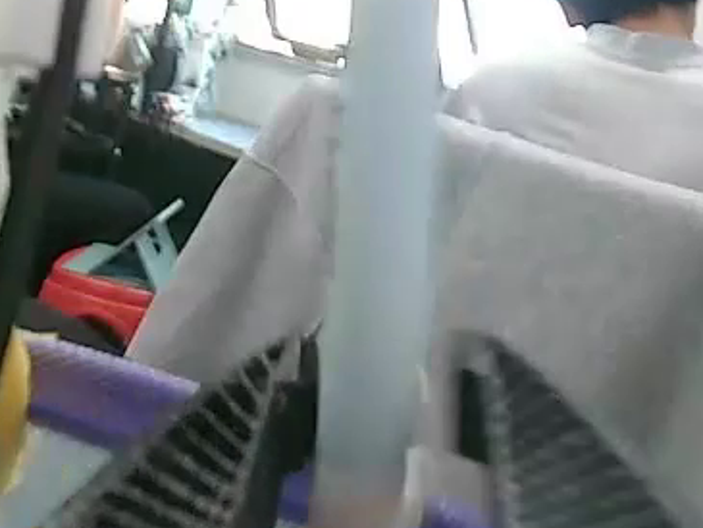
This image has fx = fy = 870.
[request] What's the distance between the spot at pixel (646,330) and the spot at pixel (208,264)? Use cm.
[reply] 29 centimeters.
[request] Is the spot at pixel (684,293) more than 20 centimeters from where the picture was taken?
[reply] Yes.
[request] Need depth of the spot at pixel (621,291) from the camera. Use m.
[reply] 0.48 meters.
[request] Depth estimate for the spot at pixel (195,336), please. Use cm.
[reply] 61 centimeters.
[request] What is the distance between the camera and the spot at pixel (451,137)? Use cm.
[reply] 55 centimeters.
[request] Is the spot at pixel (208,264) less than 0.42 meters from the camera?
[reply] No.
